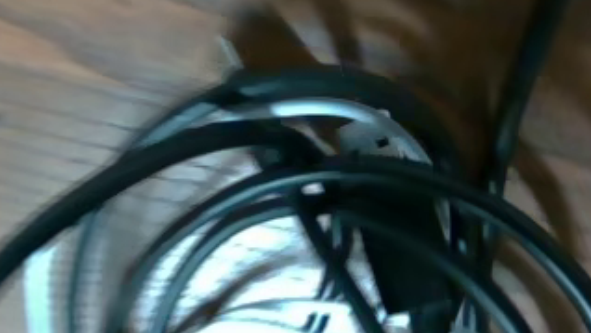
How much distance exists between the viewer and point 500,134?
124 mm

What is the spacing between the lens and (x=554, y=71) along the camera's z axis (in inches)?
4.77

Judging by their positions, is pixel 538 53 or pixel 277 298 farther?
pixel 277 298

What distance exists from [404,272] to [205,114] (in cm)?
5.2

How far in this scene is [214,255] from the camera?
0.144 meters

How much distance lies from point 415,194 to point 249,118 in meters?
0.035

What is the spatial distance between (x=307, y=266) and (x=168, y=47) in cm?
5.9

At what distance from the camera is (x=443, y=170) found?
0.121 m

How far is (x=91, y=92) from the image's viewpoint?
13.9 centimetres

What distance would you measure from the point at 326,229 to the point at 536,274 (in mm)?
45

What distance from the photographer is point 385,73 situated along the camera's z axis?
126mm

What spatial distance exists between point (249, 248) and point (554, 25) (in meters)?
0.076

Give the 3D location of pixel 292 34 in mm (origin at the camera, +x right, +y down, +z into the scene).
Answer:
(-1, -27, 127)

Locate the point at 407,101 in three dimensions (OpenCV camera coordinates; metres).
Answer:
(0.021, -0.012, 0.122)

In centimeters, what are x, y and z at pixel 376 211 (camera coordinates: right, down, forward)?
(1.5, 0.9, 11.9)

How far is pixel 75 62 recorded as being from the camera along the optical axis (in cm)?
13.7

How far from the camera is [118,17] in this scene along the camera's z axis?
132mm

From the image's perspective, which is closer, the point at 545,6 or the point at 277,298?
the point at 545,6

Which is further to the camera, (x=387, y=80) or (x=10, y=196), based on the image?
(x=10, y=196)

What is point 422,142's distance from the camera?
0.122 metres
